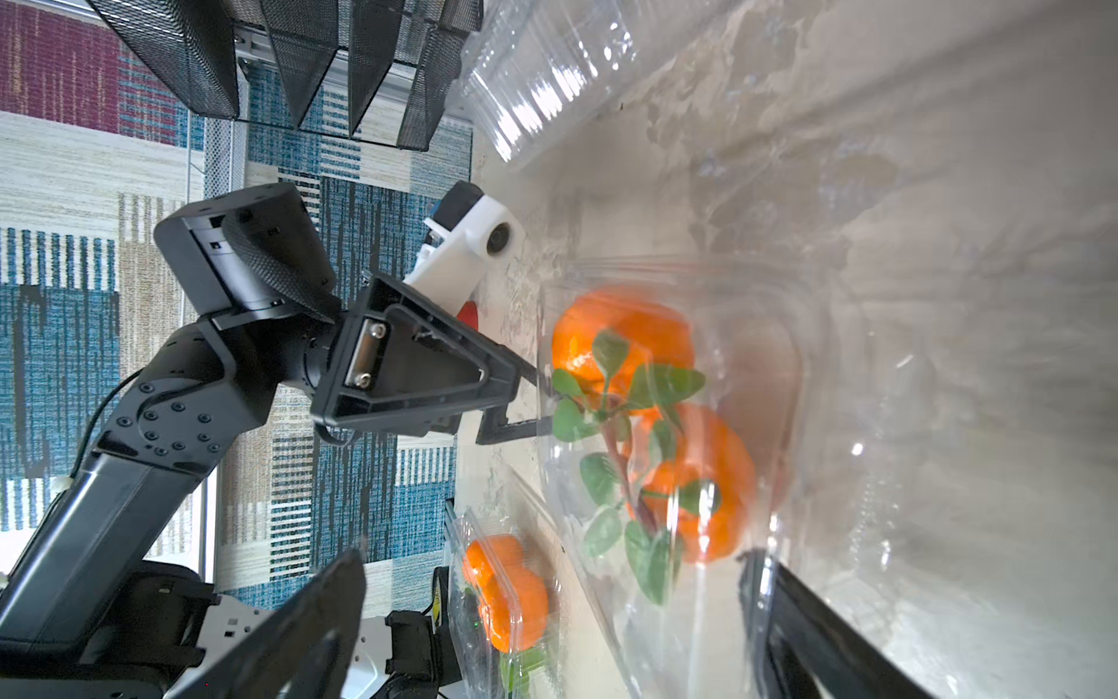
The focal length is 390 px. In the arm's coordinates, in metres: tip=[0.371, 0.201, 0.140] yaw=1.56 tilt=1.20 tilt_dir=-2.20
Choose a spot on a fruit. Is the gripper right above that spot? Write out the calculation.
Fruit: pixel (530, 624)
Going straight down, the gripper lands at: (850, 508)
Offset right in the image ≈ -0.243 m
Offset up in the image ≈ -0.146 m
Image right, in the arm's axes = (cos(yaw), sin(yaw)) = (cos(1.56), sin(1.56)) = (0.011, 1.000)
Image up, in the arm's axes = (-sin(yaw), cos(yaw)) = (-1.000, 0.011)
Move = offset right × image right + offset up × image up = -0.243 × (0.011, 1.000) + (-0.146) × (-1.000, 0.011) = (0.143, -0.245) m
Target = tip + move = (0.371, 0.201) + (0.143, -0.245) = (0.514, -0.044) m
Length of the move = √(0.143² + (-0.245)²) = 0.284 m
Lined up (within 0.02 m)? 0.284 ≥ 0.02, so no
